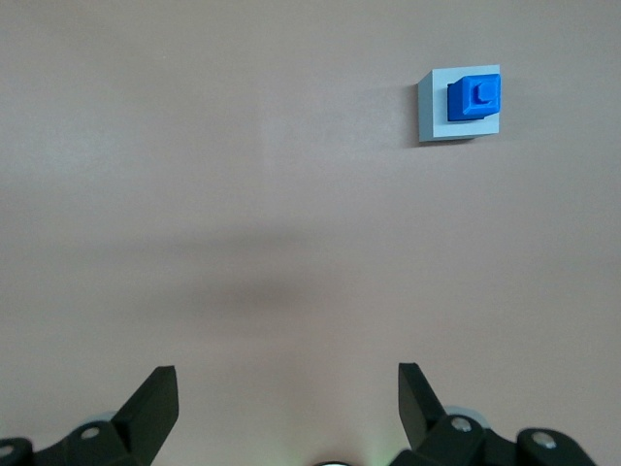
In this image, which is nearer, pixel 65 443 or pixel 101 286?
pixel 65 443

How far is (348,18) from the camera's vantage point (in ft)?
1.868

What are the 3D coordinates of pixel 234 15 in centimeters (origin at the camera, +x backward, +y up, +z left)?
(-57.3, 33.8, 12.4)

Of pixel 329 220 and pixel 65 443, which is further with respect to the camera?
pixel 329 220

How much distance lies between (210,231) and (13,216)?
1.113 ft

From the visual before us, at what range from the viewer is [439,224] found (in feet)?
2.013

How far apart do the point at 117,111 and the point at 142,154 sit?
78mm

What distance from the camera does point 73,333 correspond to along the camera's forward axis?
66.0 centimetres

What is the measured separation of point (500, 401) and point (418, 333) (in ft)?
0.643

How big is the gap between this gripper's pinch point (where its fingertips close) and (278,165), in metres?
0.483

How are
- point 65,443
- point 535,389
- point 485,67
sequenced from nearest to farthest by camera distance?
point 65,443 < point 485,67 < point 535,389

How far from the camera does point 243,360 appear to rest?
659 mm

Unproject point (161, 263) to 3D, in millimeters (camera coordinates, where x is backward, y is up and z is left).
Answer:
(-637, -51, 262)

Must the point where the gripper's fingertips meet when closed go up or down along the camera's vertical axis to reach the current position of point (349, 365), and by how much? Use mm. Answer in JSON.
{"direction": "down", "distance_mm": 178}

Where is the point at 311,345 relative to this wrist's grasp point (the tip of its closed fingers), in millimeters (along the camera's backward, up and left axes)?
(-496, -141, -5)

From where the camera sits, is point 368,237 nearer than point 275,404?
Yes

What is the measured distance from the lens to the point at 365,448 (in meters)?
0.678

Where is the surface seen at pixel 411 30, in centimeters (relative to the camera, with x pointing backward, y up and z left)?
(-56.9, 31.2, -14.9)

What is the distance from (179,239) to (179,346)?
19.1 cm

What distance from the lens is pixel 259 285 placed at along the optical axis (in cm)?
63.8

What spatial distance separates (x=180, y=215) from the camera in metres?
0.623

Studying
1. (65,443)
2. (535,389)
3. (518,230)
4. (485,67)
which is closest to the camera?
(65,443)

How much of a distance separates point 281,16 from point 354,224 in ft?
1.125

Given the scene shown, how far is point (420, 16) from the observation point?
0.566m

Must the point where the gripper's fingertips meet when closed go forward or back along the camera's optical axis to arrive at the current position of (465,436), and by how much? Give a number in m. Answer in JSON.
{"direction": "back", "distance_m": 0.065}

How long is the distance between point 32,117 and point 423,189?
2.126 ft

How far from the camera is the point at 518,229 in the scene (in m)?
0.611
